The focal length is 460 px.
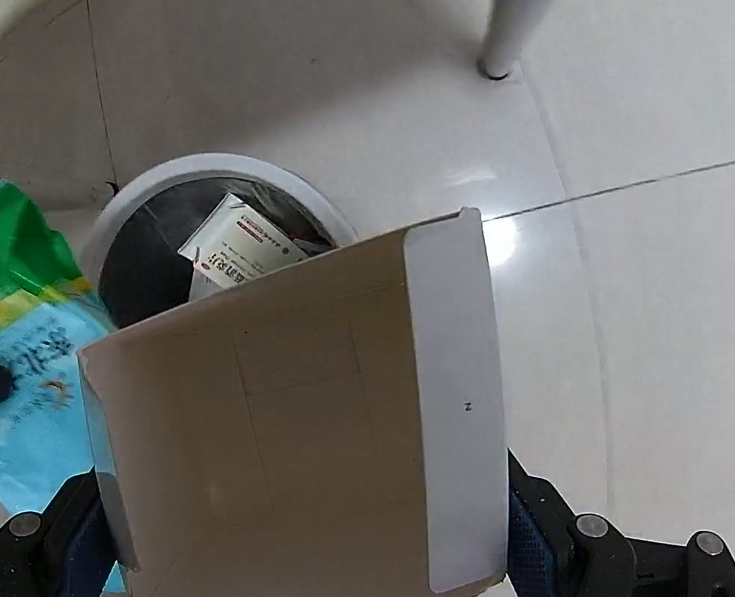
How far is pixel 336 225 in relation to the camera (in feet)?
0.85

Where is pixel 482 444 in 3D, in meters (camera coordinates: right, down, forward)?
(0.023, 0.028, 0.085)

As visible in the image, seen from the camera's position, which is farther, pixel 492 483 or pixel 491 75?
pixel 491 75

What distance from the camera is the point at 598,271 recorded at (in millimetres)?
502

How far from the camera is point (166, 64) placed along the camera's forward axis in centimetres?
52.1

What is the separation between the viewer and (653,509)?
530mm

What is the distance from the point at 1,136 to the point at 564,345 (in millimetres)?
930

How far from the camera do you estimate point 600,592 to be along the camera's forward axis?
0.193 feet

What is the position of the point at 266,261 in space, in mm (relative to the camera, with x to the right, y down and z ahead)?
(-80, -30, 357)

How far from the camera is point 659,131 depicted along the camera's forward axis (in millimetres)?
472

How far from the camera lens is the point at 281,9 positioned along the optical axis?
19.52 inches

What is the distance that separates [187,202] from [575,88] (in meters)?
0.46

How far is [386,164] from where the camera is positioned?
0.51 metres

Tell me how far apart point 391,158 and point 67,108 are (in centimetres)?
50.2

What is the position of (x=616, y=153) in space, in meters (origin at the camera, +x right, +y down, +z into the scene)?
(0.310, -0.176, 0.482)

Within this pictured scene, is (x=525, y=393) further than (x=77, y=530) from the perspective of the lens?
Yes

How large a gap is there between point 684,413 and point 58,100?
1.03m

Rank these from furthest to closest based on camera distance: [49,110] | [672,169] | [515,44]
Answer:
[49,110]
[672,169]
[515,44]

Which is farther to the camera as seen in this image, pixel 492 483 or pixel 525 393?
pixel 525 393

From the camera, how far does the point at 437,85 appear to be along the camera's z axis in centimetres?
49.2

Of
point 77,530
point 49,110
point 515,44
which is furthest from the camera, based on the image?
point 49,110

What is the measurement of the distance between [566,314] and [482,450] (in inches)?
18.85

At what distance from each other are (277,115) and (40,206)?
1.001 ft
